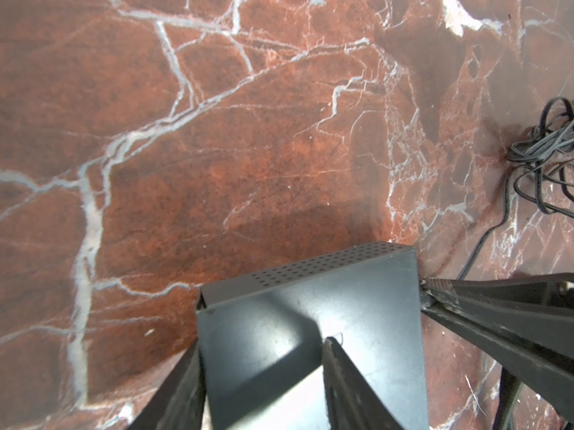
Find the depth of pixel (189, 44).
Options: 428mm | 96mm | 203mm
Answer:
96mm
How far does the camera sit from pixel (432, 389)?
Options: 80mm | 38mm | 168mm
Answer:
168mm
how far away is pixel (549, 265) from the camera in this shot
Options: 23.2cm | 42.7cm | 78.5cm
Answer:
23.2cm
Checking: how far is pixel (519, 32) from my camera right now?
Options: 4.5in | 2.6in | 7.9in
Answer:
7.9in
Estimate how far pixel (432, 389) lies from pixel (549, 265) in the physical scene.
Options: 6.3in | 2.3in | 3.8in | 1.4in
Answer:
6.3in
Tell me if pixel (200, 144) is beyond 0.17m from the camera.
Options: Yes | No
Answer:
No
